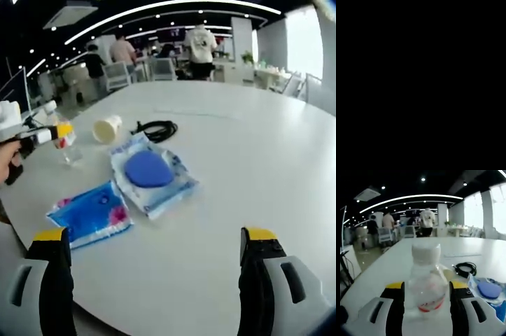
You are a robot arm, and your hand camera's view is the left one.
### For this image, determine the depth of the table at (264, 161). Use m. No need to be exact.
0.28 meters

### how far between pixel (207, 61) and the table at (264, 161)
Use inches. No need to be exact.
99 inches

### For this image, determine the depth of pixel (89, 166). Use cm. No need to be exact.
32 centimeters

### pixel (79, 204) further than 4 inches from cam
Yes

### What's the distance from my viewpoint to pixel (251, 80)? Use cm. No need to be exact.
281 centimeters

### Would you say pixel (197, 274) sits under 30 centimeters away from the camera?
Yes

